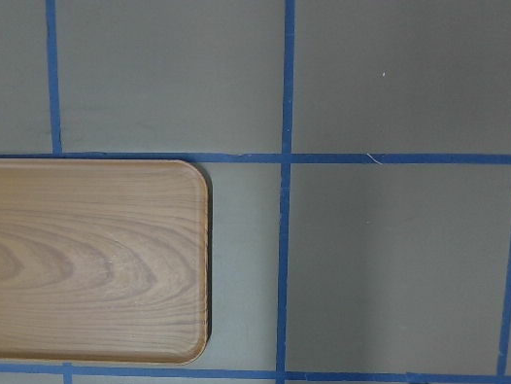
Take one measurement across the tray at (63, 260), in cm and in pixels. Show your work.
True size ≈ 22.4 cm
Edges: (64, 360), (66, 159)
Size in pixels = sqrt((66 - 64)^2 + (360 - 159)^2) = 201 px
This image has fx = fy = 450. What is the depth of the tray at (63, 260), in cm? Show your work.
Distance from the camera = focal length * true size / size in pixels = 450 * 22.4 / 201 = 50.1 cm
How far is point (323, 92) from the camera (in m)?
0.46
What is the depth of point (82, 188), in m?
0.48
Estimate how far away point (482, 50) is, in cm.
44.7
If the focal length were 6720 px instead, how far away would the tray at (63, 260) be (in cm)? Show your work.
Distance from the camera = focal length * true size / size in pixels = 6720 * 22.4 / 201 = 748.9 cm
